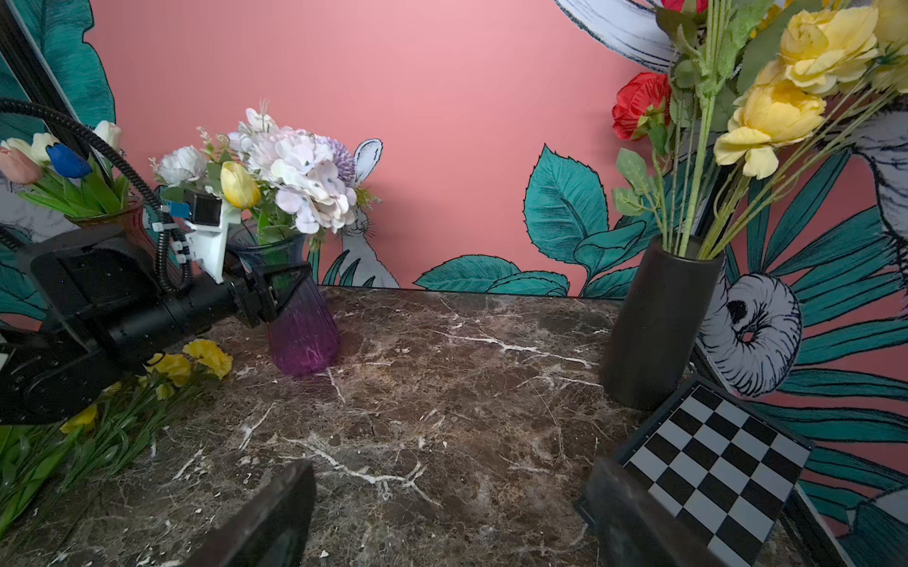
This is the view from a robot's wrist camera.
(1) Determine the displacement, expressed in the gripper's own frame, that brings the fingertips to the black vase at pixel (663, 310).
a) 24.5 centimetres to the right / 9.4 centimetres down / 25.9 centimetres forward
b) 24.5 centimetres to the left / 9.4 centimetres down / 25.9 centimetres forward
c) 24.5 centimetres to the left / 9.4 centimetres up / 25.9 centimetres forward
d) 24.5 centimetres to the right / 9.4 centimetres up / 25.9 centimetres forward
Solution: a
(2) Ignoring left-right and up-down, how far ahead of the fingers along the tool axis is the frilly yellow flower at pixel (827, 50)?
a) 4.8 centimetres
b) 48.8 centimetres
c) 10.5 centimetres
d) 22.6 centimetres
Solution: d
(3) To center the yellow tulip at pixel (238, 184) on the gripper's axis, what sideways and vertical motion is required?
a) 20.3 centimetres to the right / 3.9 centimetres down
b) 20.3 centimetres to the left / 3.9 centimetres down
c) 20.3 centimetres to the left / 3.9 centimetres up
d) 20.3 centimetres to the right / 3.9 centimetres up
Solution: c
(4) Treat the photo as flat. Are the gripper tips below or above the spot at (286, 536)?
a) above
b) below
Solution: a
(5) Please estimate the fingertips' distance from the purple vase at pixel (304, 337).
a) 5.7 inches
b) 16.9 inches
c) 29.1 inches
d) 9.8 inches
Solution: b
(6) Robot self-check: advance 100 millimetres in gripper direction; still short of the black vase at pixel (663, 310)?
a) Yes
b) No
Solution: a
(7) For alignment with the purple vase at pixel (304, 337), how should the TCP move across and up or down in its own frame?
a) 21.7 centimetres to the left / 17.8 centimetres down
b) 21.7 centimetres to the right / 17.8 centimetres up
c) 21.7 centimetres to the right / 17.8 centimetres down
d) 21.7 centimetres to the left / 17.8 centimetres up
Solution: a
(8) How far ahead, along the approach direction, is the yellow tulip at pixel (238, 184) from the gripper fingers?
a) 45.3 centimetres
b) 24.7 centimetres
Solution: b
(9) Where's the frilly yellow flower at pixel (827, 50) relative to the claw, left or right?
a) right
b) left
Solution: a
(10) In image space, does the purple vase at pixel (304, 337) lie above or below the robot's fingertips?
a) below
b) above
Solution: b
